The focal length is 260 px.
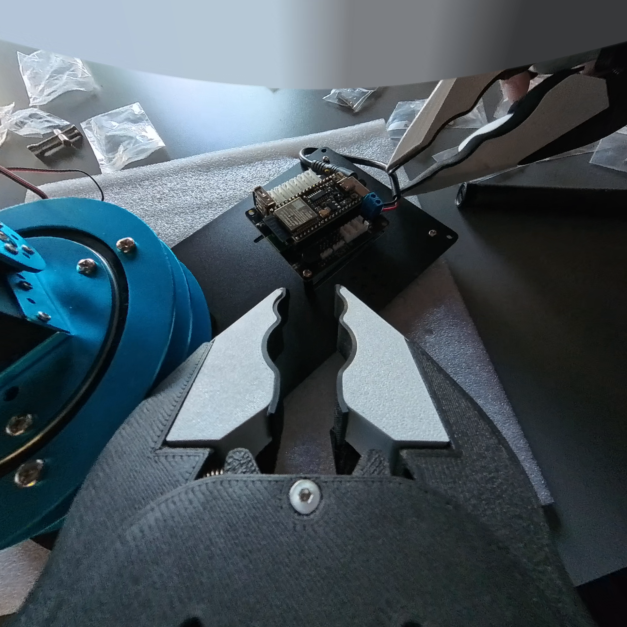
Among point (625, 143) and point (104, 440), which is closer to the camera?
point (104, 440)

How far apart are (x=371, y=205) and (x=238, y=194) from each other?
11.0 cm

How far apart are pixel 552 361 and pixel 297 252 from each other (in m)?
0.156

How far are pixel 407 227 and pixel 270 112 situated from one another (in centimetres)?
18.9

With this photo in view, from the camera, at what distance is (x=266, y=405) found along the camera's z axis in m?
0.072

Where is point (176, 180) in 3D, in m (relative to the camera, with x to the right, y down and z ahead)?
(-0.115, -0.111, 0.220)

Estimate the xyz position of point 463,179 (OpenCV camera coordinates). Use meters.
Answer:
(0.093, -0.083, 0.163)

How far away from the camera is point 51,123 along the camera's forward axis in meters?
0.264

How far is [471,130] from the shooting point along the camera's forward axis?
0.226 metres

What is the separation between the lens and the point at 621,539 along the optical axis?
0.117 m

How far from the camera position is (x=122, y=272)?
9.4cm

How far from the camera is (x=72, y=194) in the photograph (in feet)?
0.723

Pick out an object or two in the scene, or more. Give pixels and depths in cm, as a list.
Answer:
- blue screw terminal (373, 203): 15.9 cm
- white foam sheet (203, 176): 21.9 cm
- black cylinder (508, 193): 17.9 cm
- black plate (417, 251): 16.9 cm
- small metal coupling (64, 137): 24.7 cm
- circuit board (319, 217): 14.7 cm

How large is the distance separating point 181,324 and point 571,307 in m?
0.214

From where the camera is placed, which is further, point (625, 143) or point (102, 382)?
point (625, 143)

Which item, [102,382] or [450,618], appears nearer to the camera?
[450,618]

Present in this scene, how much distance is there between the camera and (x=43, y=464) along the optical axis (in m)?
0.068

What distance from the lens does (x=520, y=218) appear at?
18.8 centimetres
